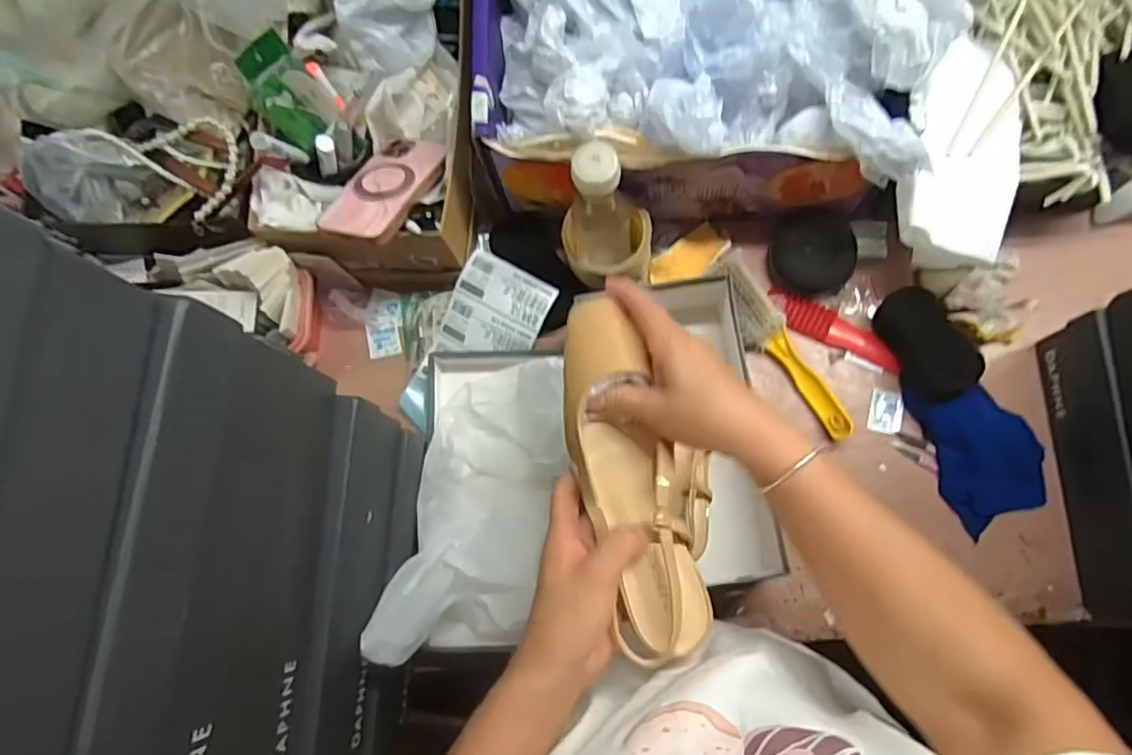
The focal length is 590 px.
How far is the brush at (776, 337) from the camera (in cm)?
63.3
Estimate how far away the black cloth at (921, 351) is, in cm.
62.9
